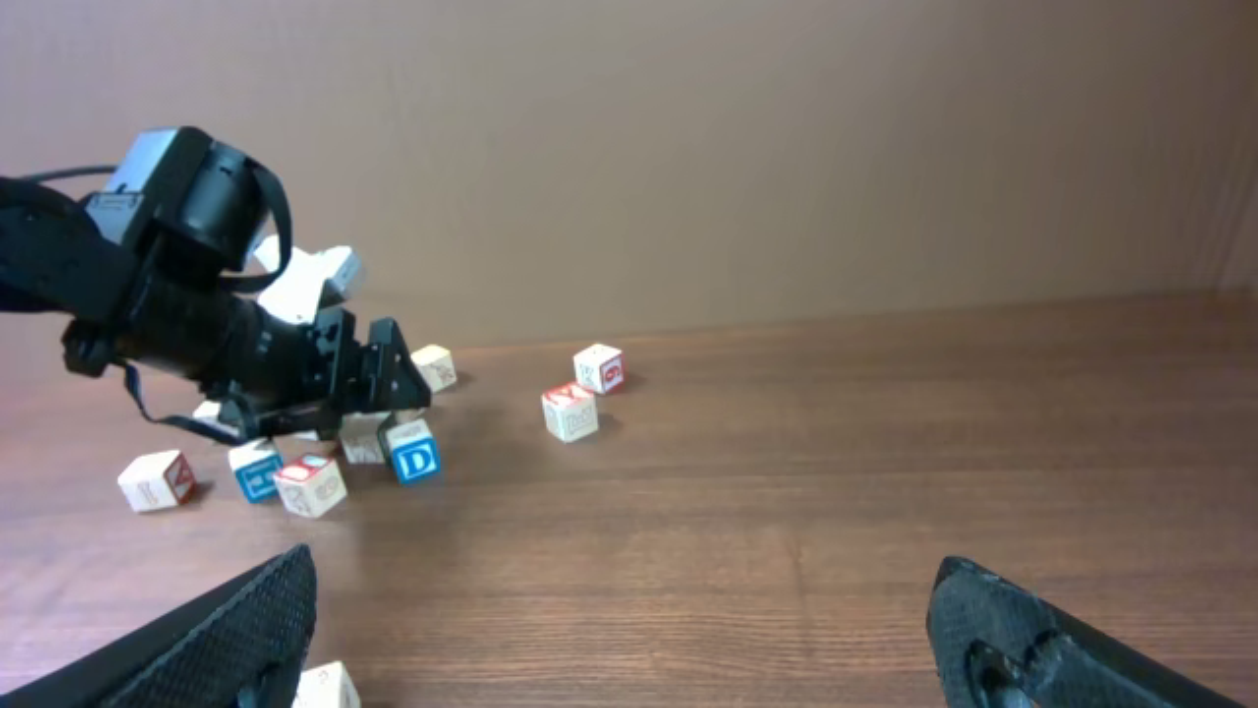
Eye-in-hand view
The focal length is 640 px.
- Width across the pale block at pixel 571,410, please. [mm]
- The pale block at pixel 571,410: about 38 millimeters.
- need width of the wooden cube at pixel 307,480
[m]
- Somewhere near 0.040 meters.
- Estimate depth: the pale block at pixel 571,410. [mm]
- I'd estimate 464 millimeters.
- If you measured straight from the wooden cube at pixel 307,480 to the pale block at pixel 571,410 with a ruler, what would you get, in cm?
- They're about 18.0 centimeters apart.
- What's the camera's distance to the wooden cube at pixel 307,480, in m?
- Roughly 0.413 meters.
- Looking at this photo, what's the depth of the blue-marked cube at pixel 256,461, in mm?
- Maybe 439 millimeters.
